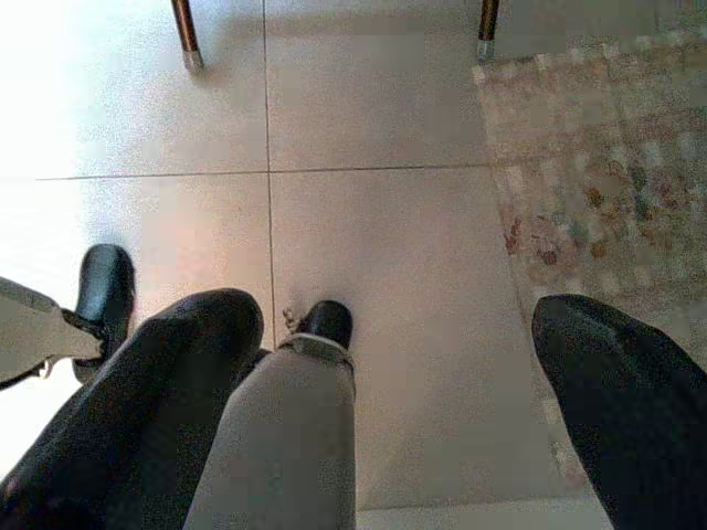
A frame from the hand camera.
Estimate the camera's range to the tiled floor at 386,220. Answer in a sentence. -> It's 0.636 m away.
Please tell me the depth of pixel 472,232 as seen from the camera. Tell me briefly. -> 0.643 m from the camera.
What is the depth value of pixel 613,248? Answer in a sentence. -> The camera is 0.648 m from pixel 613,248.
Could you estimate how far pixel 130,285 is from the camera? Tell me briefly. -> Close to 0.615 m.
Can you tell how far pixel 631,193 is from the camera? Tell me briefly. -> 0.652 m or so.
